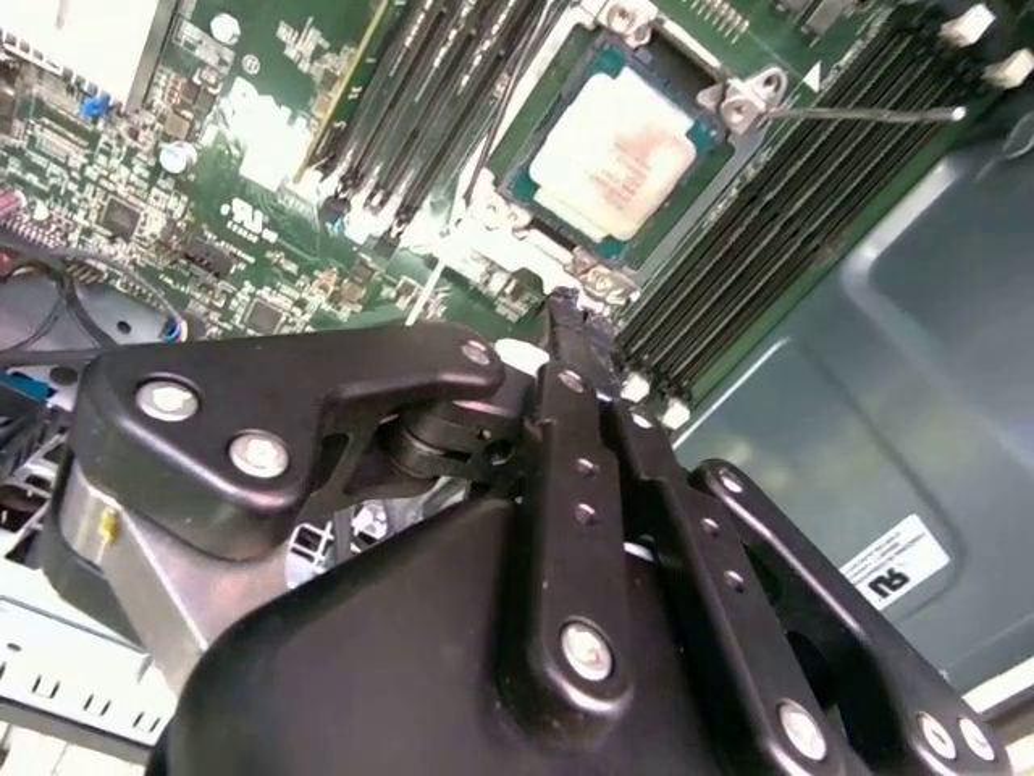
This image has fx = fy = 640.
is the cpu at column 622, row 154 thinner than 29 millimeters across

No

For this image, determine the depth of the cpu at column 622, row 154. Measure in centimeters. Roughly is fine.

Somewhere near 20 centimeters.

